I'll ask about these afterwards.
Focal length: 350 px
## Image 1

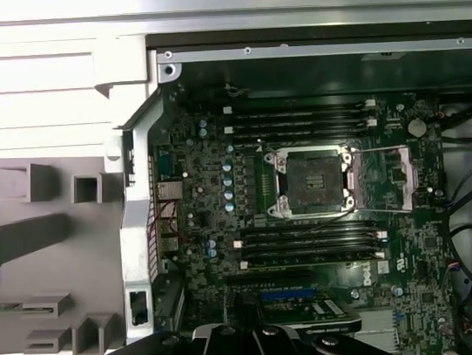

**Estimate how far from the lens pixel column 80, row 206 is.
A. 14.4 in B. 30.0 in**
A.

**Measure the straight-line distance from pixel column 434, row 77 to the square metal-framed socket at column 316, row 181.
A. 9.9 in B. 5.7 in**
B.

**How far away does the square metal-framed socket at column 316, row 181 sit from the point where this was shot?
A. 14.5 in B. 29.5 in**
A.

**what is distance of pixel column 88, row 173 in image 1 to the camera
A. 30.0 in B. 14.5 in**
B.

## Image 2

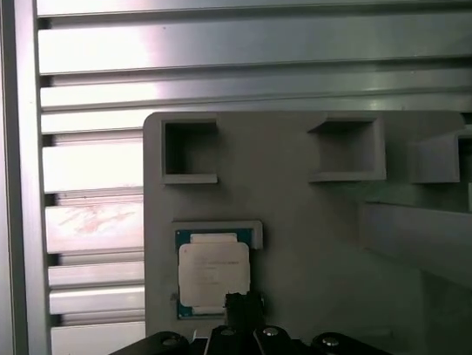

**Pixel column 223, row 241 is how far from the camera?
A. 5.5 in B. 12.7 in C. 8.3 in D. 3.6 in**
C.

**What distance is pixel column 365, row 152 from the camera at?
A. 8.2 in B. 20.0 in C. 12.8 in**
A.

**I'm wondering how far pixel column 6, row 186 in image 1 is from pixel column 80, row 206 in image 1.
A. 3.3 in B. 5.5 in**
A.

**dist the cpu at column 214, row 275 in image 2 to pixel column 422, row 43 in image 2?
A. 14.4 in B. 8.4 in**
B.

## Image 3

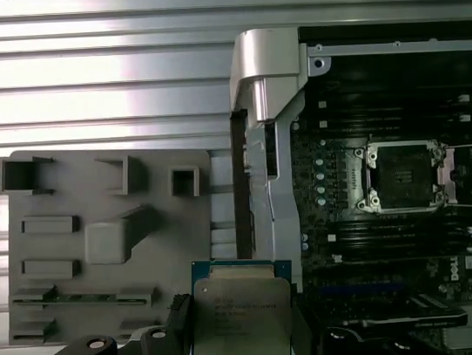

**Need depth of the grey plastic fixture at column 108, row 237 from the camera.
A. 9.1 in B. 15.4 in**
A.

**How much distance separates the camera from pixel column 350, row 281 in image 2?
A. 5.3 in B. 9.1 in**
B.

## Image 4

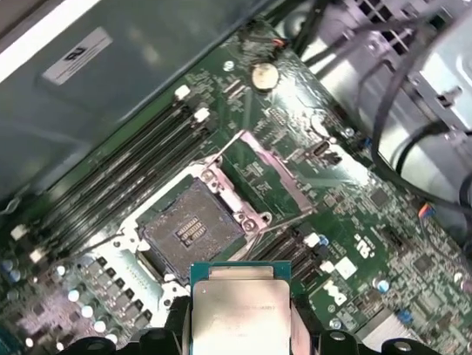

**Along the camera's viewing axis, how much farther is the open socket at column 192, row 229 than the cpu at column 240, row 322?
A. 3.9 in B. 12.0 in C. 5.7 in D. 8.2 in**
A.

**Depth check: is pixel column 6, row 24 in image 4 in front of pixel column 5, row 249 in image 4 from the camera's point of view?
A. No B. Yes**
B.

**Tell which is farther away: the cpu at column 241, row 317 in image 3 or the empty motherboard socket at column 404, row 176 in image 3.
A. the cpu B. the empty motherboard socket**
B.

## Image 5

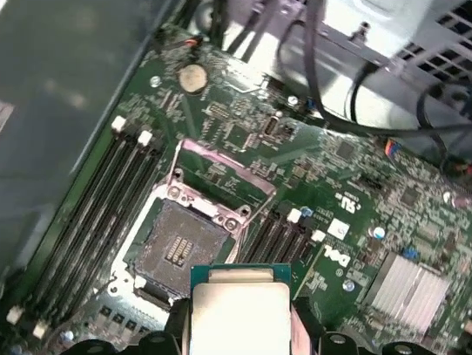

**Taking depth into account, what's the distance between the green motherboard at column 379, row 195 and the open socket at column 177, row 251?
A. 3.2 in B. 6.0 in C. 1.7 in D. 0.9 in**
B.

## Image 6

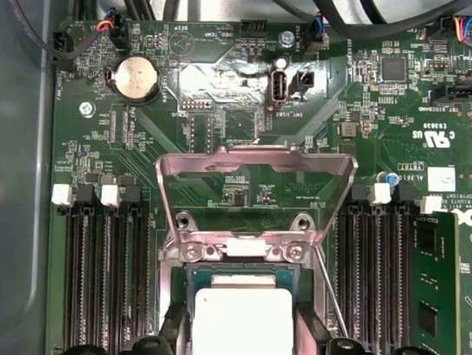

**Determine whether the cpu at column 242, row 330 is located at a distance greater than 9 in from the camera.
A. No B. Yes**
A.

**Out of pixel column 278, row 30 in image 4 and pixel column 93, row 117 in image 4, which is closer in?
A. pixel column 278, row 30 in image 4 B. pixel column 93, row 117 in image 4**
B.

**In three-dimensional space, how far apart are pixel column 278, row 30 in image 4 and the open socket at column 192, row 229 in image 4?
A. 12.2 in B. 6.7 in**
B.

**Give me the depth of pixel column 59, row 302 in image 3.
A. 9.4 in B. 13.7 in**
B.

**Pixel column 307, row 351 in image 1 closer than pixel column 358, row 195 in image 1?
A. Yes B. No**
A.

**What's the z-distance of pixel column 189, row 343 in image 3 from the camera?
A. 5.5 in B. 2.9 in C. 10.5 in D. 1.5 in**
A.

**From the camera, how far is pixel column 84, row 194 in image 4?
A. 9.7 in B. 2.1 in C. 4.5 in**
A.

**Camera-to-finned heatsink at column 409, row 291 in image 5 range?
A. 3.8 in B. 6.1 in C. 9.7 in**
C.

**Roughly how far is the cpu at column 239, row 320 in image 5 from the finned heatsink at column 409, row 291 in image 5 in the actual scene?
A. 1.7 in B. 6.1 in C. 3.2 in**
B.

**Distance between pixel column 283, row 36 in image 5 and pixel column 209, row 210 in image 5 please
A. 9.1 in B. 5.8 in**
B.

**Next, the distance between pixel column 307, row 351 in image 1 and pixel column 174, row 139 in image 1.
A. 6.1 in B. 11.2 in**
B.

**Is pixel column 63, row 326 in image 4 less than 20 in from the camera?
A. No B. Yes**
B.

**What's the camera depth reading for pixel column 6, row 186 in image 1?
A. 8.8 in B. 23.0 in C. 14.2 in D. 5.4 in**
C.

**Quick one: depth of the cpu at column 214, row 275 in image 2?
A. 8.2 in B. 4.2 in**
A.

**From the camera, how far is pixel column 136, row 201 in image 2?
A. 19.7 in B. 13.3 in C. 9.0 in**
C.

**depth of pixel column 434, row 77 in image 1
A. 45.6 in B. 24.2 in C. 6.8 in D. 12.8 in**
D.

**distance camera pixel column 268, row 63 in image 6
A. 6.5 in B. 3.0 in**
A.

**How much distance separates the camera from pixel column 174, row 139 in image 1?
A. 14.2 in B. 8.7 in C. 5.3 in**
A.

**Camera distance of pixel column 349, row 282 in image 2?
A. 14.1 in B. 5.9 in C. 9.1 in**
C.

